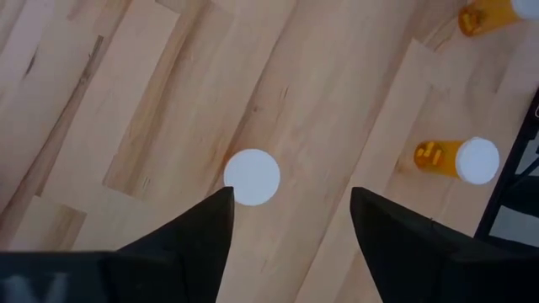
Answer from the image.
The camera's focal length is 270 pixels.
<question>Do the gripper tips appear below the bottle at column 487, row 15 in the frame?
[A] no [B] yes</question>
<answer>[B]</answer>
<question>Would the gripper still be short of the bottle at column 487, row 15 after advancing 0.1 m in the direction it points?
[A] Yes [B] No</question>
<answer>[A]</answer>
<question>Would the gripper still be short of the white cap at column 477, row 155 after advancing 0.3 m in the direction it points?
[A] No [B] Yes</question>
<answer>[A]</answer>
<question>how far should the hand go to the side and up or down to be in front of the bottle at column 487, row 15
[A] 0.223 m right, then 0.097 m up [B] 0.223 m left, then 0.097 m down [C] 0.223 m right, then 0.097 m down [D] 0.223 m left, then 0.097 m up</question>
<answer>[A]</answer>
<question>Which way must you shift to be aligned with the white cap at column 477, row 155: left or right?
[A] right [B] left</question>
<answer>[A]</answer>
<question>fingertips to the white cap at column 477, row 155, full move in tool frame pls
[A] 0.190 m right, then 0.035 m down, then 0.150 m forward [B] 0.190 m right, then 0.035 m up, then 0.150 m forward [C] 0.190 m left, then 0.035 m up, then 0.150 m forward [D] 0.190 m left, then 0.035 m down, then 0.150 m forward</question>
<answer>[A]</answer>
